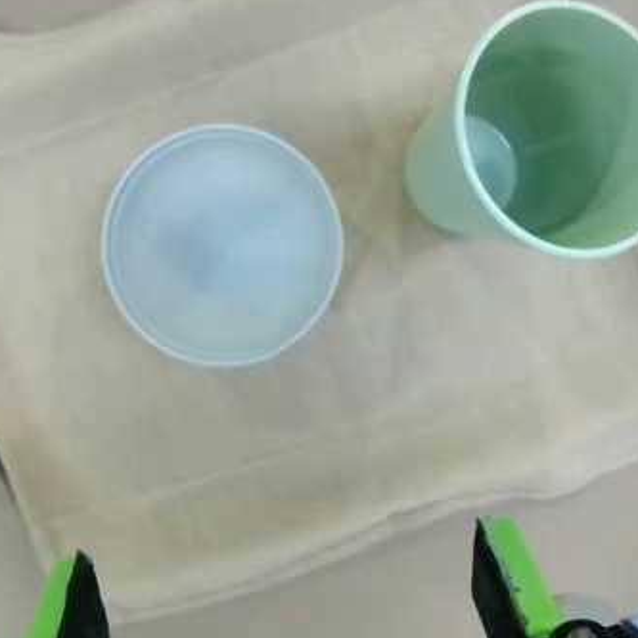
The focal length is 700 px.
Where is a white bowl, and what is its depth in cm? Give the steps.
Location: (225, 246)
Endpoints: (223, 125), (223, 366)
Size in pixels = 366 - 125 = 241 px
Real size: about 12.2 cm
Depth = focal length * real size / size in pixels = 700 * 12.2 / 241 = 35.4 cm
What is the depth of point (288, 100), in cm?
35.9
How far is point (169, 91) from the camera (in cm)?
36.0
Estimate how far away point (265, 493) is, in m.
0.380
